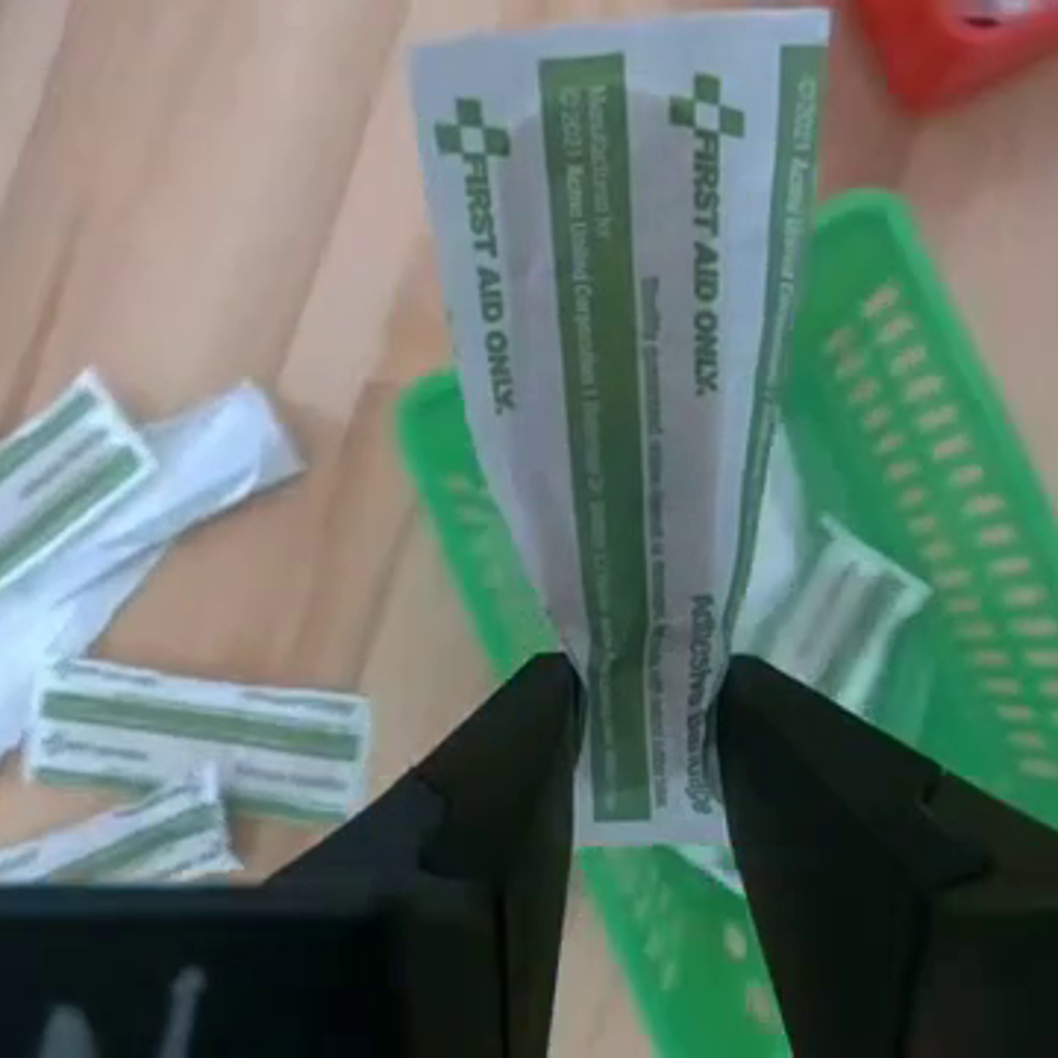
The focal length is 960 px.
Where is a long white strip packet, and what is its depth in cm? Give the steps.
Location: (130, 724)
Edge pixels: (34, 718), (366, 762)
Span in the image = √((366 − 34)² + (762 − 718)²) = 335 px
Actual span ≈ 8.7 cm
Distance from the camera = focal length × actual span ÷ span in the image = 960 × 8.7 ÷ 335 = 24.9 cm
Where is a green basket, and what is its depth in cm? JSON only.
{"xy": [1012, 700], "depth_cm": 22.0}
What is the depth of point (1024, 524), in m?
0.19
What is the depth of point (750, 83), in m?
0.07
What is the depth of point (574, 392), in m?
0.08
